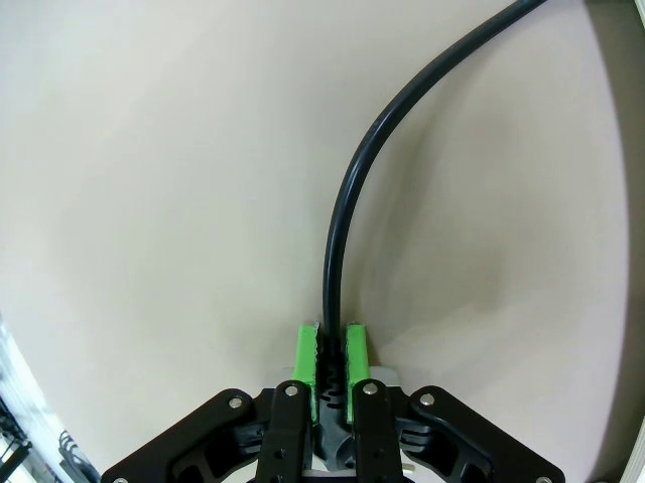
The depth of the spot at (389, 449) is 0.078 m.
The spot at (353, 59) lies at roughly 0.124 m from the camera.
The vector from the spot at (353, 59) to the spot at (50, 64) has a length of 0.162 m.
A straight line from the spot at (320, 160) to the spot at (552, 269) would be 0.107 m long.
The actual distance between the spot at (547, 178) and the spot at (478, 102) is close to 0.041 m.
